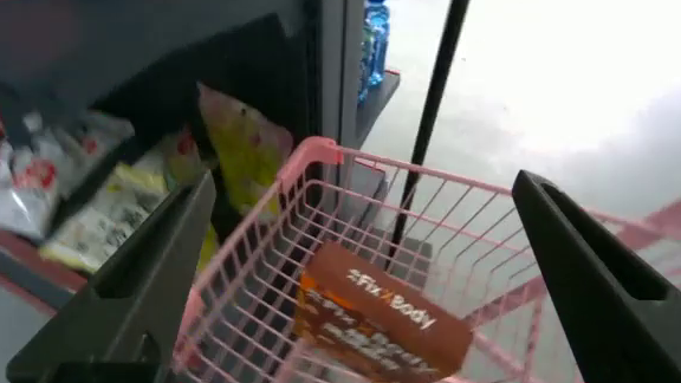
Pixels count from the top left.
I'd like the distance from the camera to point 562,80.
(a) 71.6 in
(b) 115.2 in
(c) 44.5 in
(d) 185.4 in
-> (a)
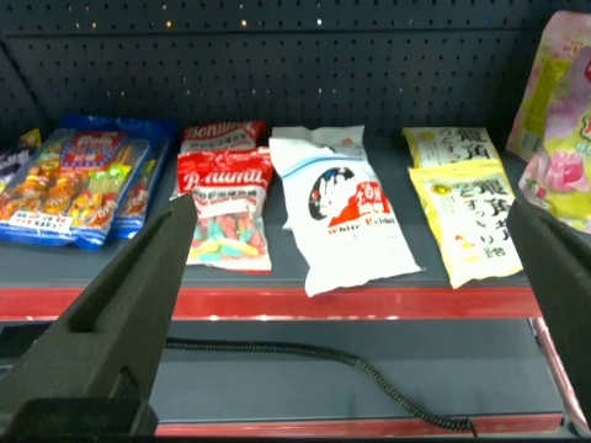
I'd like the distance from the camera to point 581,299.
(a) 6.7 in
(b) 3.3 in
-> (b)
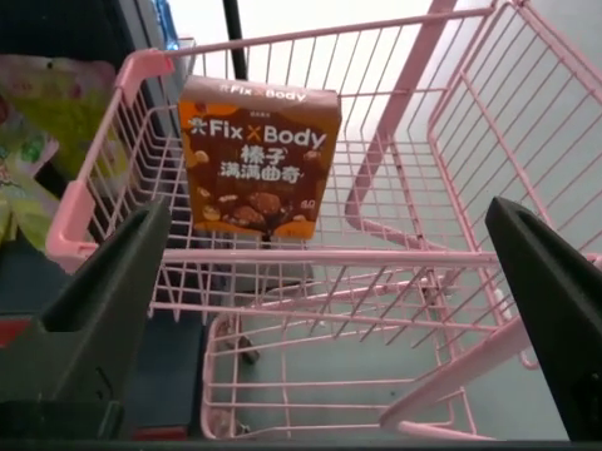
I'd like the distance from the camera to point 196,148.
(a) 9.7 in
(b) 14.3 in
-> (b)
